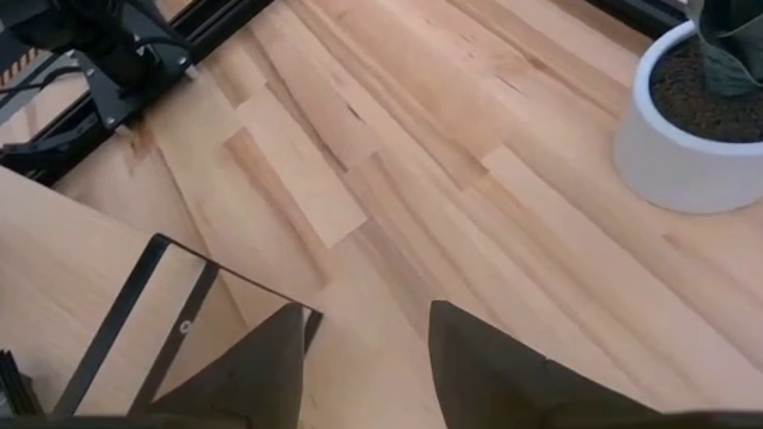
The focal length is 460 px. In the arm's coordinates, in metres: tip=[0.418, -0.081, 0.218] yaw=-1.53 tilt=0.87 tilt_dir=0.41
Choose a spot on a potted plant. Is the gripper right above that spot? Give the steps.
Potted plant: at (700, 138)
Going straight down, the gripper lands at: (479, 407)
Offset right in the picture: about 0.139 m
Offset up in the picture: about 0.126 m
Picture right, in the arm's axes = (cos(yaw), sin(yaw)) = (cos(-1.53), sin(-1.53)) = (0.041, -0.999)
Picture up, in the arm's axes = (-sin(yaw), cos(yaw)) = (0.999, 0.041)
Move = offset right * picture right + offset up * picture up = 0.139 * (0.041, -0.999) + 0.126 * (0.999, 0.041) = (0.132, -0.134) m
Goal = tip + move = (0.418, -0.081) + (0.132, -0.134) = (0.550, -0.215) m
Distance to move = sqrt(0.132^2 + (-0.134)^2) = 0.188 m
Lined up (within 0.02 m)? 0.188 >= 0.02, so no
